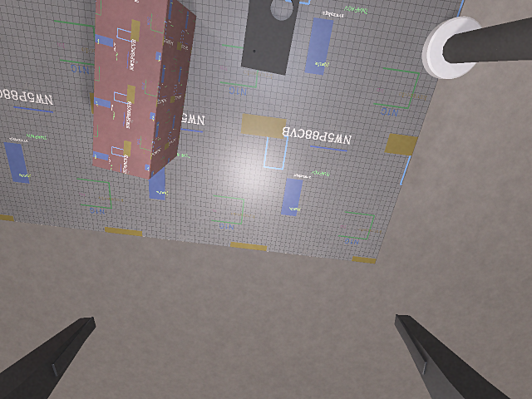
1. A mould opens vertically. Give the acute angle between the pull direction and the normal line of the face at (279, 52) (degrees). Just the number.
0
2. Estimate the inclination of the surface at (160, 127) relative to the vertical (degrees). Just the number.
0
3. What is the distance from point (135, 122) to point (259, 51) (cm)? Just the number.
23.5
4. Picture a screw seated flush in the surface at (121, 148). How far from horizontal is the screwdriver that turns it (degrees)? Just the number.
90
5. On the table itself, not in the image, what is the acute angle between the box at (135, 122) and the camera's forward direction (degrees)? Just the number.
13
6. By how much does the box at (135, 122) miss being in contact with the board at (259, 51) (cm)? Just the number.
8.2
